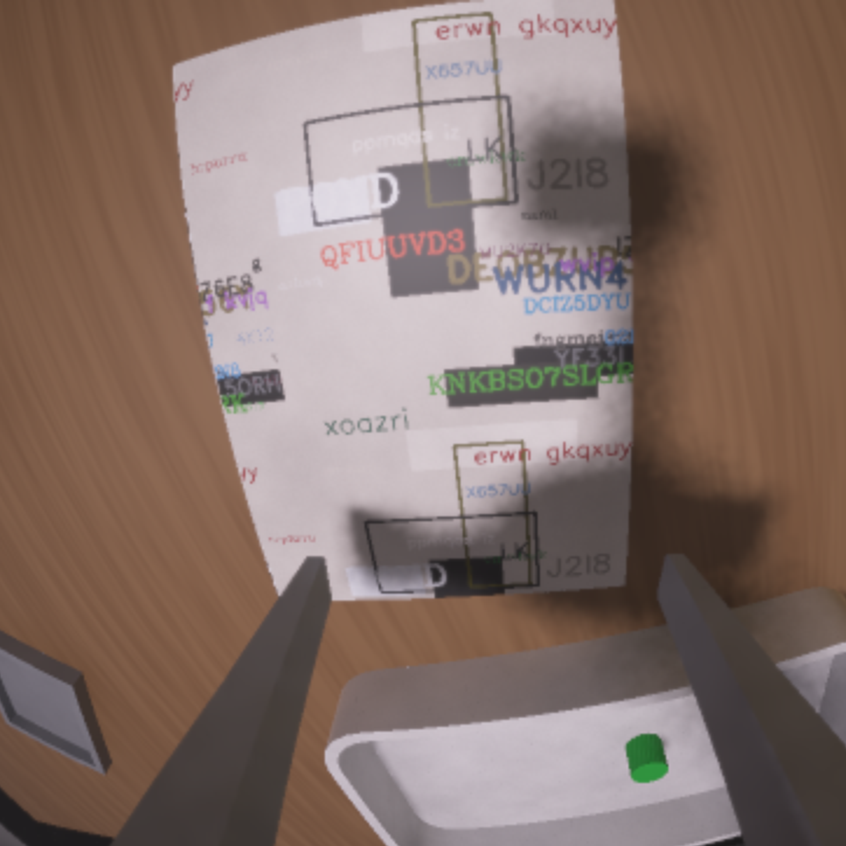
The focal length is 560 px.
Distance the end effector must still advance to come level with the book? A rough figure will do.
0.03 metres
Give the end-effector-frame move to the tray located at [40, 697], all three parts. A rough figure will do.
0.31 metres left; 0.17 metres down; 0.06 metres forward
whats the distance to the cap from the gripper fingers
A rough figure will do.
0.16 metres
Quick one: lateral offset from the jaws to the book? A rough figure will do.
0.02 metres left
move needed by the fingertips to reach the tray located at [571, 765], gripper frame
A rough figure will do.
0.04 metres right; 0.17 metres down; 0.04 metres forward
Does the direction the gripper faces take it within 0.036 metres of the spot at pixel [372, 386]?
No
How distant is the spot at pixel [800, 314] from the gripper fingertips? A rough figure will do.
0.14 metres
